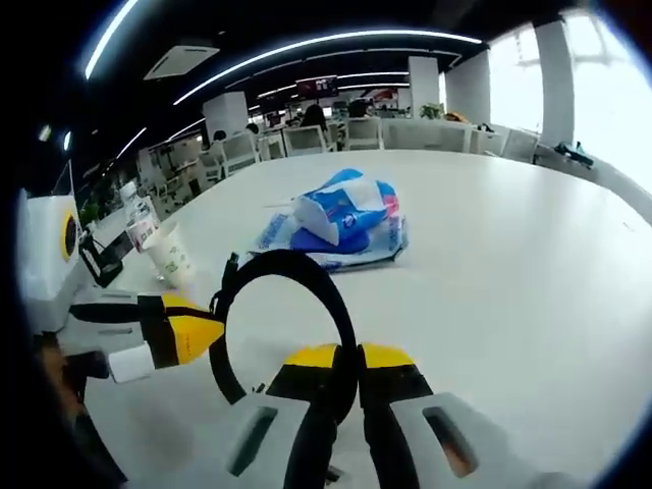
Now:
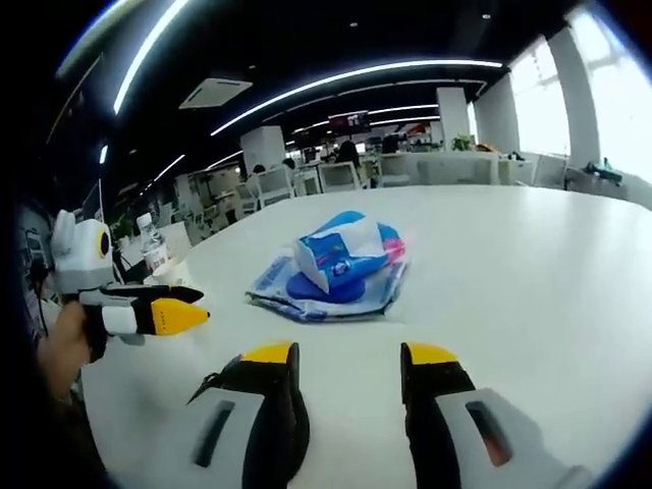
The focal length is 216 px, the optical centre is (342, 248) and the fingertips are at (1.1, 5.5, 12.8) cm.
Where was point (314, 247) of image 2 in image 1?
[322, 201]
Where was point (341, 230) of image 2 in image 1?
[345, 186]
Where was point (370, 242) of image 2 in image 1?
[372, 197]
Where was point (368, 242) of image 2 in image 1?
[370, 197]
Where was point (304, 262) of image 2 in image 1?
[309, 217]
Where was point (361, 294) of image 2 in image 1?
[366, 245]
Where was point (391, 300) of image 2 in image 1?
[401, 247]
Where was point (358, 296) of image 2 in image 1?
[364, 247]
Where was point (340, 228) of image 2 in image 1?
[343, 184]
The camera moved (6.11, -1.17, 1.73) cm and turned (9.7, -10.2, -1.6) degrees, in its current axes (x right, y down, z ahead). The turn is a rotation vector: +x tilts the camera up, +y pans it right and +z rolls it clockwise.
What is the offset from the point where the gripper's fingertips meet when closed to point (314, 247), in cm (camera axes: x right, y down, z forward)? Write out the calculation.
Same point in image 1: (322, 201)
Lens distortion: small
With the camera's turn undone = (322, 201) rotated by (-9.7, 10.2, 1.6) degrees = (361, 238)
Parallax in x = 361 - 314 = 47 px
Pixels from centre = 361 - 342 = 19 px
Depth = (focal length * move right - pixels from centre * move ahead) / parallax = (216 * 6.11 - 19 * 1.73) / 47 = (1319.76 - 32.87) / 47 = 1286.89 / 47 = 27.4 cm
Right of the camera = (x - centre x) * depth / focal length = (314 - 342) * 27.4 / 216 = -3.6 cm
Down from the camera = (y - centre y) * depth / focal length = (247 - 248) * 27.4 / 216 = -0.1 cm
From the fingertips = (right, down, depth) - fingertips = (-3.6, -0.1, 27.4) - (1.1, 5.5, 12.8) = (-4.7, -5.6, 14.6) cm
Between the fingers? no
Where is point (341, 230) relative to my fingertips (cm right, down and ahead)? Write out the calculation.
Same point in image 1: (345, 186)
Lens distortion: small
With the camera's turn undone = (345, 186) rotated by (-9.7, 10.2, 1.6) degrees = (385, 224)
Parallax in x = 385 - 341 = 44 px
Pixels from centre = 385 - 342 = 43 px
Depth = (focal length * move right - pixels from centre * move ahead) / parallax = (216 * 6.11 - 43 * 1.73) / 44 = (1319.76 - 74.39) / 44 = 1245.37 / 44 = 28.3 cm
Right of the camera = (x - centre x) * depth / focal length = (341 - 342) * 28.3 / 216 = -0.1 cm
Down from the camera = (y - centre y) * depth / focal length = (230 - 248) * 28.3 / 216 = -2.4 cm
From the fingertips = (right, down, depth) - fingertips = (-0.1, -2.4, 28.3) - (1.1, 5.5, 12.8) = (-1.2, -7.9, 15.5) cm
Between the fingers? no
